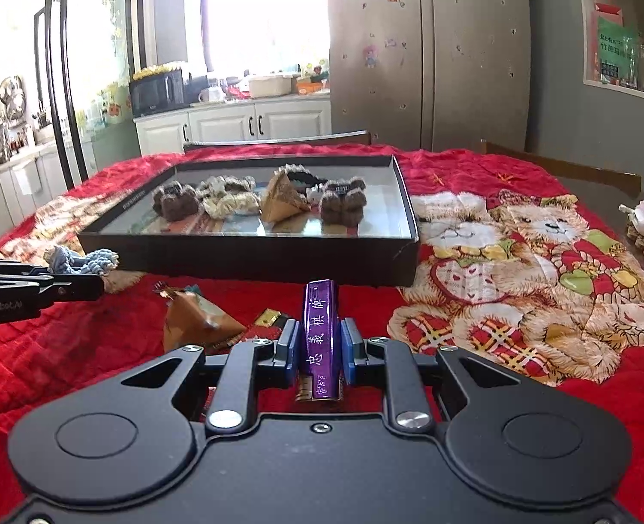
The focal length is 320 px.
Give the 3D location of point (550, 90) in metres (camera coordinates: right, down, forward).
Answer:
(1.003, -0.734, 0.973)

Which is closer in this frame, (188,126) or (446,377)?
(446,377)

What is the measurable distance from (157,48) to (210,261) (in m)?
2.536

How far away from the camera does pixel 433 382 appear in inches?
3.30

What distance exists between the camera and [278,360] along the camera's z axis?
0.094 m

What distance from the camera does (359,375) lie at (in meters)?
0.093

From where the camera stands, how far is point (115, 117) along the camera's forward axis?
1.713m

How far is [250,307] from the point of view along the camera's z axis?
226mm

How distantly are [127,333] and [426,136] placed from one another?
4.517ft

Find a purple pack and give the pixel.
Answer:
(320,339)

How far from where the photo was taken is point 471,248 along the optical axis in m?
0.273

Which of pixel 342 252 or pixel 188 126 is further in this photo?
pixel 188 126

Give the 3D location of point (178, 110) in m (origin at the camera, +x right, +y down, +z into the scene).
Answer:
(-0.904, -0.943, 1.693)

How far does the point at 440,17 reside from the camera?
0.974 m

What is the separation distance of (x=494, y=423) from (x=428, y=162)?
0.495m

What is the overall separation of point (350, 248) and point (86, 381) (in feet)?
0.687

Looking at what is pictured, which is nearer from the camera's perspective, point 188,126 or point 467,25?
point 467,25

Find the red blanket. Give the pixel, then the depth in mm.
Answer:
[537, 364], 157 mm

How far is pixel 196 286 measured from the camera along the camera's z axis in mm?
235
